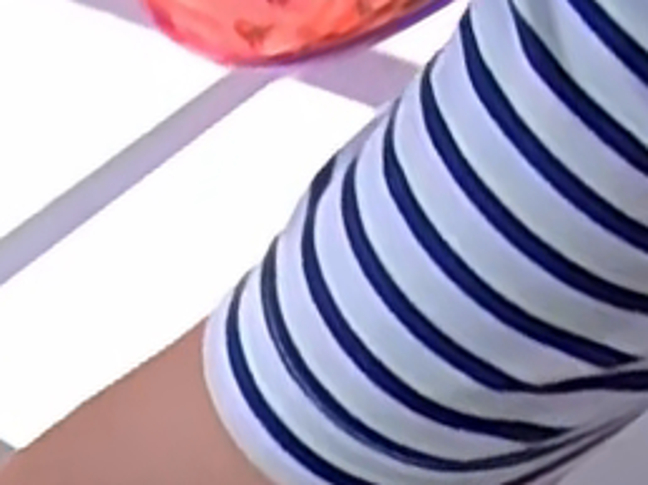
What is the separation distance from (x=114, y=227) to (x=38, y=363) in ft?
0.490

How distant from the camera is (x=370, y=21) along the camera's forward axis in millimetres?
1617

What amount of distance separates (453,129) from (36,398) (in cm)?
127.1

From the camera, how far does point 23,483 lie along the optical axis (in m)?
0.300

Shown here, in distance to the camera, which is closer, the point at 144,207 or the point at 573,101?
the point at 573,101

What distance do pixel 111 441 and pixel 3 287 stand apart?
1135 mm

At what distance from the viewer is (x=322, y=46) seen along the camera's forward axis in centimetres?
162.8

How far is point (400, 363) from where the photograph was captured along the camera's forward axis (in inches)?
11.03

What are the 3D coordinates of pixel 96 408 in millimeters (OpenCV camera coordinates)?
(-46, 33, 308)

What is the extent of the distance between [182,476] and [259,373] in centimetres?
3.3

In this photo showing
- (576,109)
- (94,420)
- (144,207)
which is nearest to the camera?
(576,109)

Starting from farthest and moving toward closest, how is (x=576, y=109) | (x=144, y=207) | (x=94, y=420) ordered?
(x=144, y=207), (x=94, y=420), (x=576, y=109)

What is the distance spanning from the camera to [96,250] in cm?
149.0

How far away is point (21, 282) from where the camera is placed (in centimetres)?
141.7

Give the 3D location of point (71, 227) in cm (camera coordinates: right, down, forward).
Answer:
(-23.9, -1.4, 144.9)

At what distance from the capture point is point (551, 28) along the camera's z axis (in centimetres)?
24.2

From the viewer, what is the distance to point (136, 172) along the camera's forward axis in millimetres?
1508

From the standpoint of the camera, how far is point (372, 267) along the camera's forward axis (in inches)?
10.20

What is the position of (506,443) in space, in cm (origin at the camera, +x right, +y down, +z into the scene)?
(3.2, 3.5, 27.0)

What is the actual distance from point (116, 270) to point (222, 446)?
125.2cm

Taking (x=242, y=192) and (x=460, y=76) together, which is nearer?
(x=460, y=76)

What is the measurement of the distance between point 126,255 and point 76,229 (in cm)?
8.5

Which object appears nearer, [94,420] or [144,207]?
[94,420]
